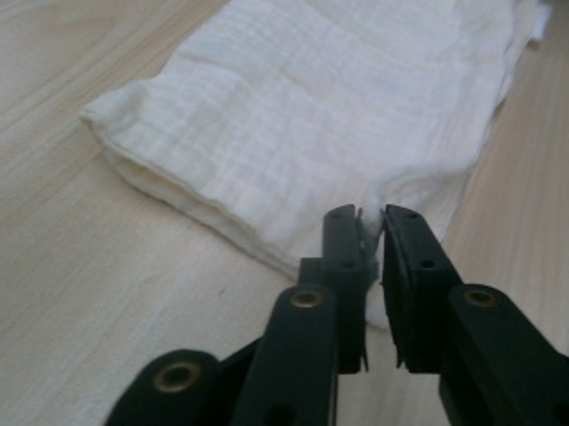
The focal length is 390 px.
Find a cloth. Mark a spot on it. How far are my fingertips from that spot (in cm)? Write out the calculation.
Where the fingertips would meet: at (365, 238), depth ≈ 11.4 cm
Cloth: at (312, 110), depth ≈ 17.0 cm
Ahead = object depth - fingertip depth = 17.0 - 11.4 = 5.6 cm
Right of the fingertips ≈ -1.9 cm
Down from the fingertips ≈ -5.2 cm
Total distance = √(ahead² + right² + down²) = √(5.6² + (-1.9)² + (-5.2)²) = 7.9 cm
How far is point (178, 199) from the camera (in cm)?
13.8
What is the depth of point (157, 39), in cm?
17.6
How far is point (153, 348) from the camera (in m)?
0.114
